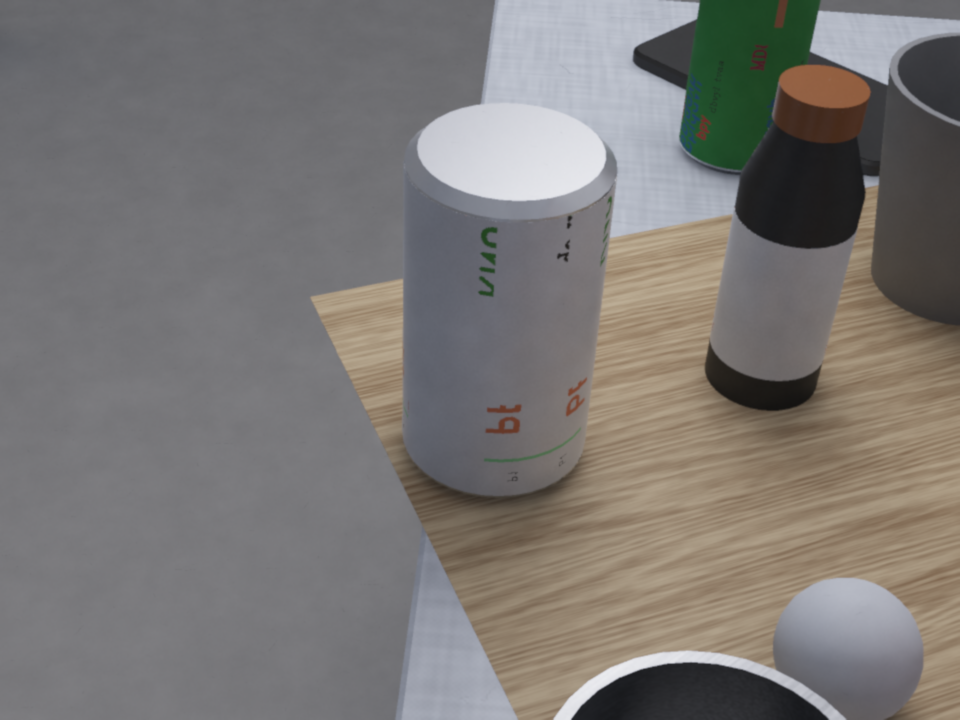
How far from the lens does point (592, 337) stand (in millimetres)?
447

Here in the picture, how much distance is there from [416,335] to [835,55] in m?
0.41

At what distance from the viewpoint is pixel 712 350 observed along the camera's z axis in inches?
20.45

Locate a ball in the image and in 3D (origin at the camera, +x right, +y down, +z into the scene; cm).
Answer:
(851, 647), at (10.4, 8.0, 38.0)

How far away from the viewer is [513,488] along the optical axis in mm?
466

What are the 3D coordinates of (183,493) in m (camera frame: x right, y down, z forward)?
(-0.309, 0.139, 1.420)

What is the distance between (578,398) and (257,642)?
2.913 ft

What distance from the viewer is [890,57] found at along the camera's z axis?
2.459 ft

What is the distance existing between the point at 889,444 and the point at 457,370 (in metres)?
0.17

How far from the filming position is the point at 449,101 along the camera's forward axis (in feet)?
6.86

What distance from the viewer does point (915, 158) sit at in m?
0.52

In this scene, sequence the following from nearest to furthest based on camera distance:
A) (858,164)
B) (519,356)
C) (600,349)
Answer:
(519,356), (858,164), (600,349)

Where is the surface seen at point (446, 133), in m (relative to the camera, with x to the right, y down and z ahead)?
(-0.010, -0.071, 0.424)

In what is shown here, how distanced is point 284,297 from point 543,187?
1.31 m

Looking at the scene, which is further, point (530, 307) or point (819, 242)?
point (819, 242)

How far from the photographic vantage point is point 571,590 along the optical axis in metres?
0.44

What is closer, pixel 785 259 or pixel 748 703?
pixel 748 703

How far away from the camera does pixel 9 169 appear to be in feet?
6.20
